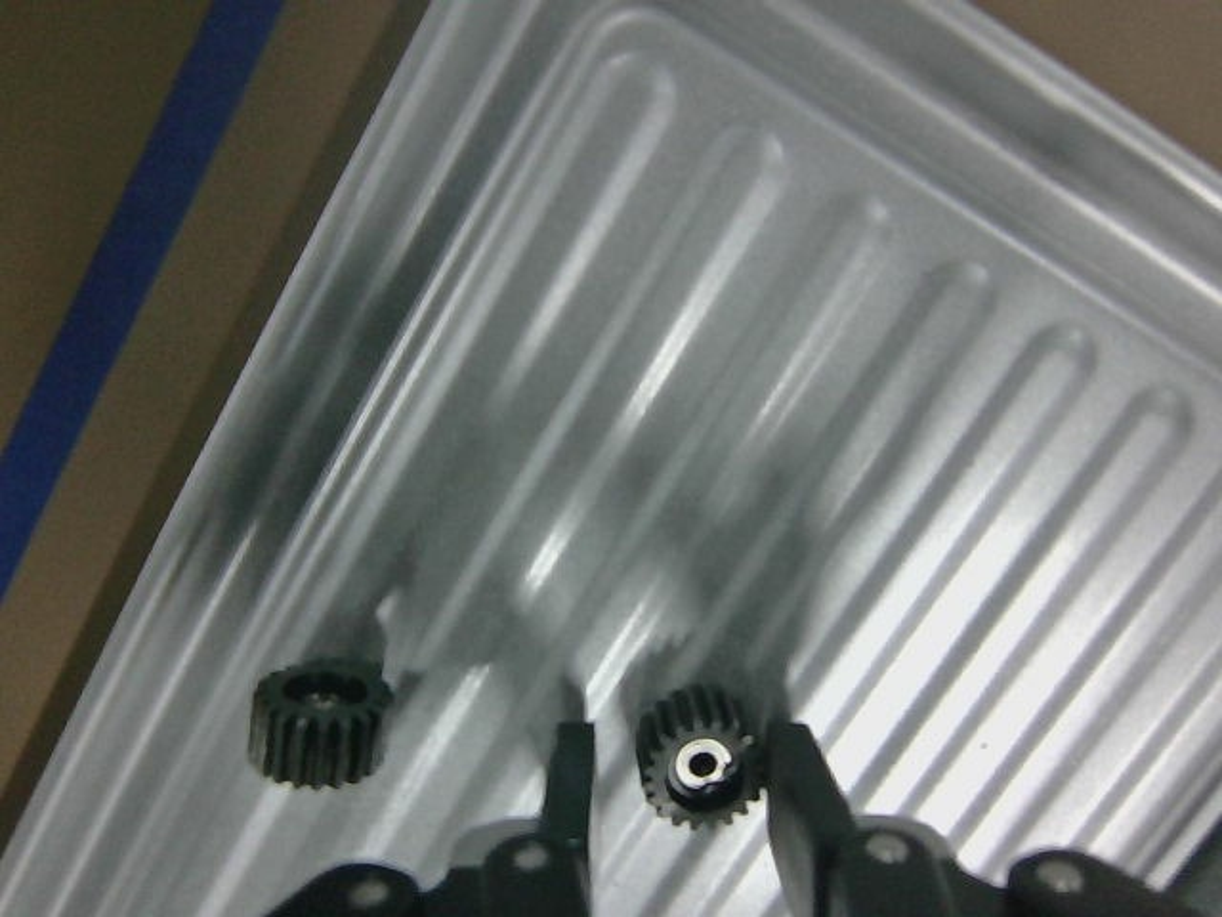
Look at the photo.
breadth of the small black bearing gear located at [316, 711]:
20 mm
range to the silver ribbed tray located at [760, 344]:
145 mm
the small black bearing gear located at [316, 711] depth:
137 mm
